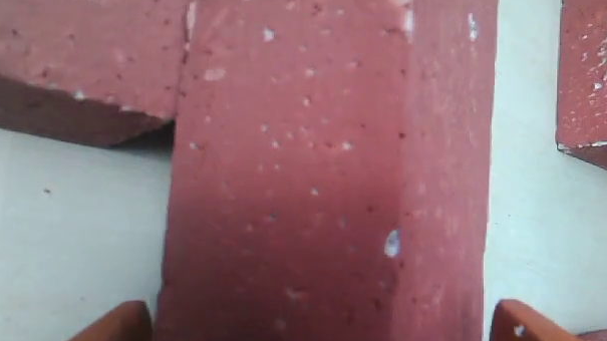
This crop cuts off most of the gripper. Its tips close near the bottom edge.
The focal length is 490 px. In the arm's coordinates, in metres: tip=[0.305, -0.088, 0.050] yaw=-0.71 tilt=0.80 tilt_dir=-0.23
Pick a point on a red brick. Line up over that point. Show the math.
Red brick: at (597, 131)
Spot straight below the gripper: (323, 338)
Error right in the image ≈ 0.272 m
Error up in the image ≈ 0.077 m
Image right, in the arm's axes = (cos(yaw), sin(yaw)) = (cos(-0.71), sin(-0.71)) = (0.758, -0.652)
Image up, in the arm's axes = (-sin(yaw), cos(yaw)) = (0.652, 0.758)
Move = error right × image right + error up × image up = 0.272 × (0.758, -0.652) + 0.077 × (0.652, 0.758) = (0.256, -0.119) m
Target = tip + move = (0.305, -0.088) + (0.256, -0.119) = (0.561, -0.207) m
Distance to move = √(0.256² + (-0.119)²) = 0.282 m
Lined up before moving (within 0.02 m)? 0.282 ≥ 0.02, so no
